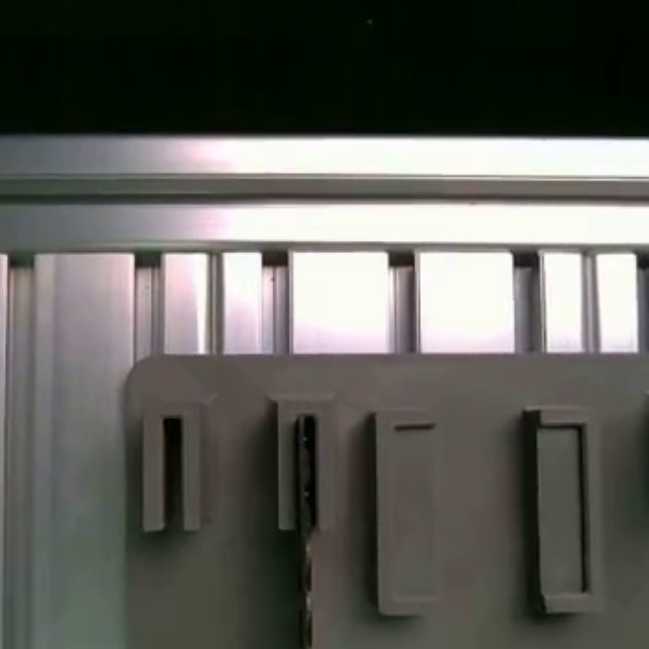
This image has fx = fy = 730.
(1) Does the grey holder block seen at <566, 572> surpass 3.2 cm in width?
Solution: No.
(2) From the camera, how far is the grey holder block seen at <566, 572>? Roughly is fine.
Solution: About 8 in.
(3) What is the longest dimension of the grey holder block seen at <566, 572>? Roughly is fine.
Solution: About 2 in.
